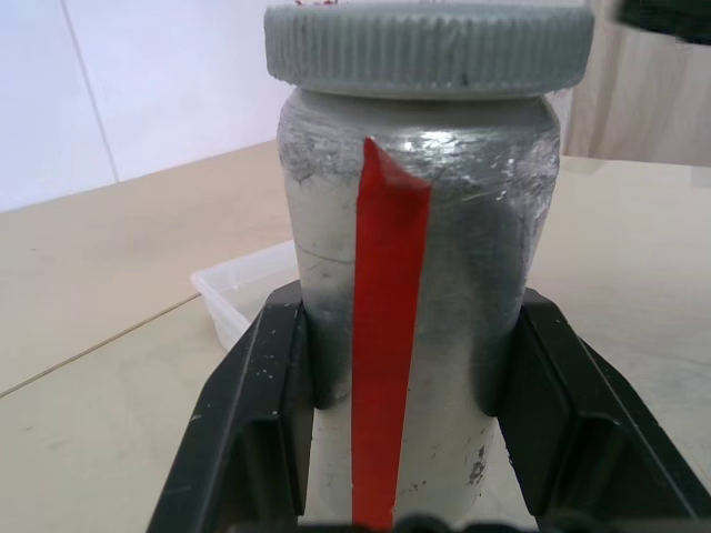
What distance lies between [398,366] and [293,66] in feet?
0.153

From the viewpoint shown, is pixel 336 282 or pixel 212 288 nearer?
pixel 336 282

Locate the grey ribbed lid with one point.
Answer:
(427,50)

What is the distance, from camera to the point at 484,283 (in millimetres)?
65

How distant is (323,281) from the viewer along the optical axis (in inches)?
2.77

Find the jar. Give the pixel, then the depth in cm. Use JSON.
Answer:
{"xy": [416, 279], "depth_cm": 6.1}

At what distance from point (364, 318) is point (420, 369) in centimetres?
1.5

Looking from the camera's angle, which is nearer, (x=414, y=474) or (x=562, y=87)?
(x=562, y=87)

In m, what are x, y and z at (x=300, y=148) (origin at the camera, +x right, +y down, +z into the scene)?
(-0.008, -0.018, 0.064)

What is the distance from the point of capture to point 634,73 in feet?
2.802

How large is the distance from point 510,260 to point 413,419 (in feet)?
0.107

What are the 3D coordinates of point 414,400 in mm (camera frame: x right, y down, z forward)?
(10, 22, 74)

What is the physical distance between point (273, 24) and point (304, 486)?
72mm

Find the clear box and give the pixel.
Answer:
[239, 292]

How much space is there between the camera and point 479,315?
0.068 m

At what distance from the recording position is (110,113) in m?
0.609

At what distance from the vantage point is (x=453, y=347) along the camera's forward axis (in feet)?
0.227

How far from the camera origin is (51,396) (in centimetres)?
23.0

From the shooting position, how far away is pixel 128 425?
208 millimetres

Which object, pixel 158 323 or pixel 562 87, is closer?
pixel 562 87
